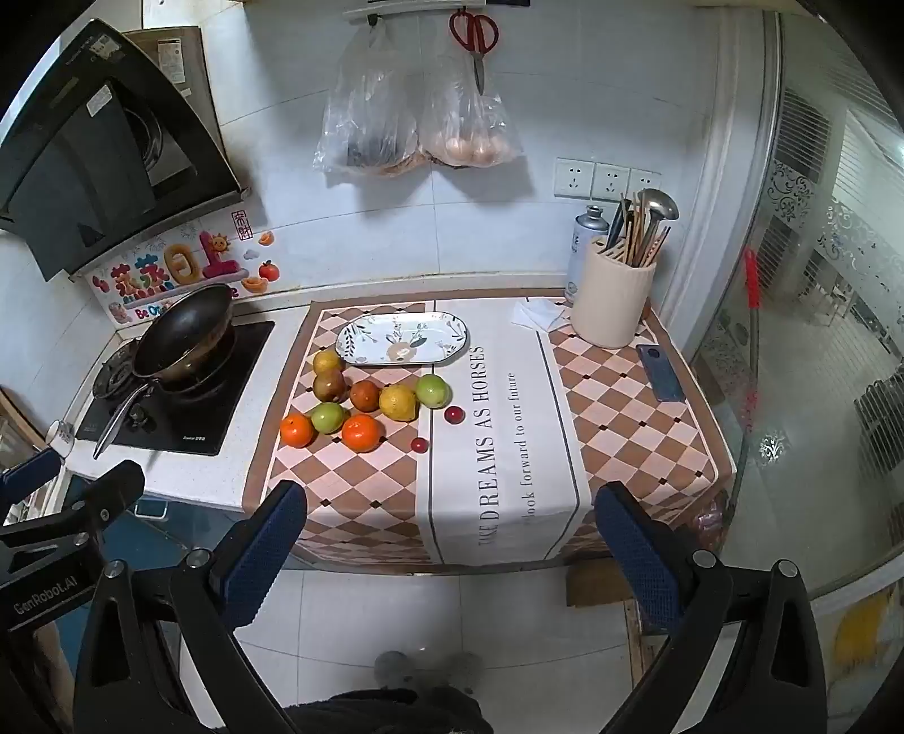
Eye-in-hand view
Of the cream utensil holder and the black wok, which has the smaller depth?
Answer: the cream utensil holder
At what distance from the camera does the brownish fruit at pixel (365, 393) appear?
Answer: 59.8cm
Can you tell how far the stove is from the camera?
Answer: 62.7cm
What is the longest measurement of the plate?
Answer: 28.1cm
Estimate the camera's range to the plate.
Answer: 74.3cm
